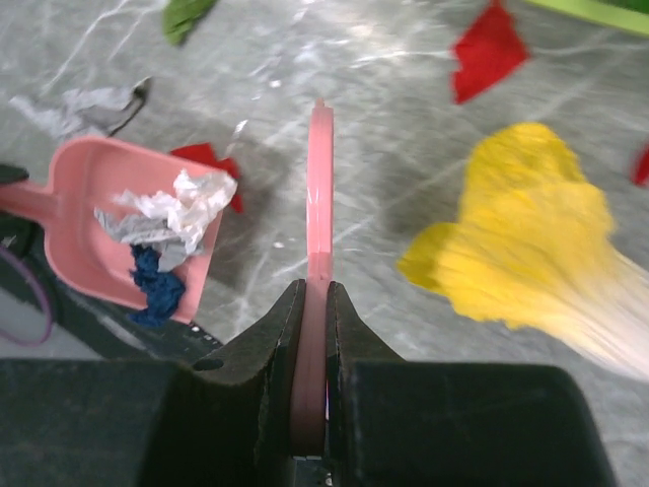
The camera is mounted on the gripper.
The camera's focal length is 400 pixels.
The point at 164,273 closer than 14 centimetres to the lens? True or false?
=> False
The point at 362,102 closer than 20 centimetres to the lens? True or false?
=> False
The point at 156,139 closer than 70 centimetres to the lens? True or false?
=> True
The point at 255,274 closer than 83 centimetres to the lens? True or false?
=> True
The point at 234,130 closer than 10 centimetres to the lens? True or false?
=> False
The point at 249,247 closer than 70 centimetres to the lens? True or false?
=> True
